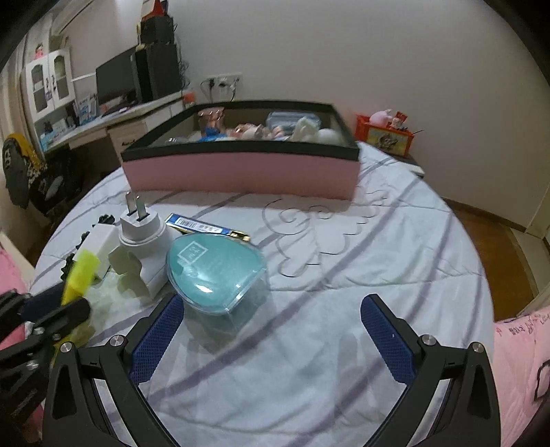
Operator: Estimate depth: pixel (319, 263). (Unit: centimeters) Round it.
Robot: approx. 15 cm
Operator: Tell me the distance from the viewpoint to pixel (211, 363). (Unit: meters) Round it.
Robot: approx. 0.10 m
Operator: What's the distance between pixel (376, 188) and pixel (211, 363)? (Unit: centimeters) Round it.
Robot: approx. 23 cm
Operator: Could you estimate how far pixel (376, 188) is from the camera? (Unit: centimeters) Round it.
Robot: approx. 22 cm
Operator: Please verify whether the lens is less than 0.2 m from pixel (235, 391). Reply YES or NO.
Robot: YES
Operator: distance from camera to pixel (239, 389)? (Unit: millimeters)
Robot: approx. 92 mm
